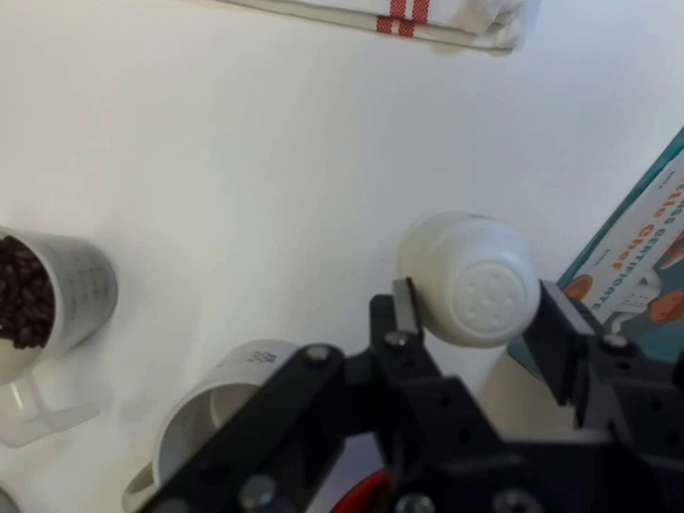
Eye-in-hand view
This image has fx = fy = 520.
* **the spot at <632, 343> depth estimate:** 0.124 metres.
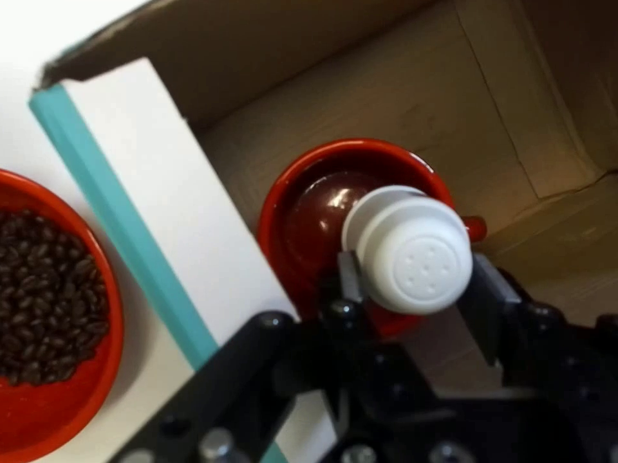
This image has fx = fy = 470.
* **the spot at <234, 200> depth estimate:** 0.293 metres.
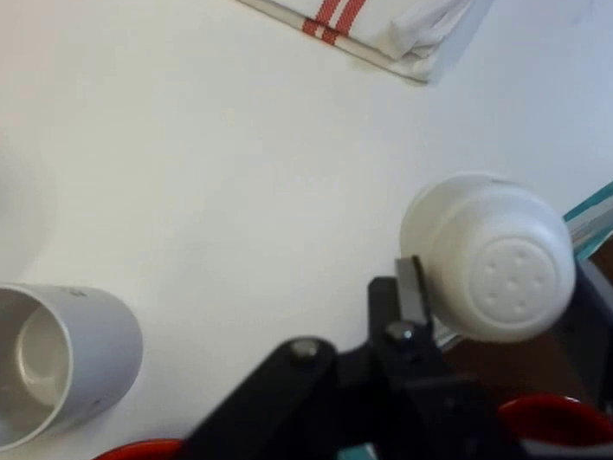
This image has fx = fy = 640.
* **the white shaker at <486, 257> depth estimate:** 0.137 metres.
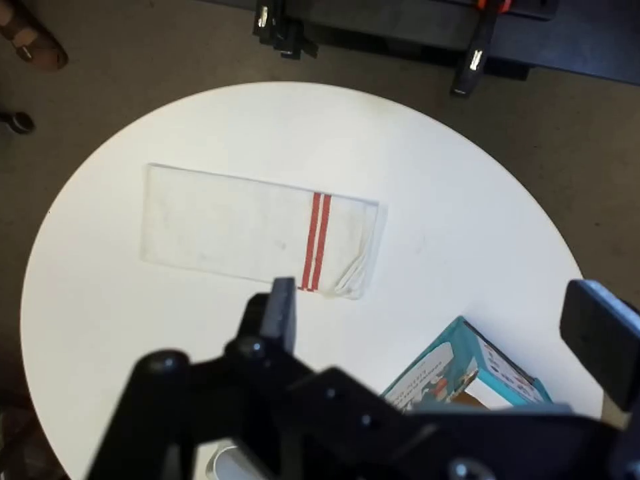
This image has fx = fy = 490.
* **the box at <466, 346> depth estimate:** 0.599 metres.
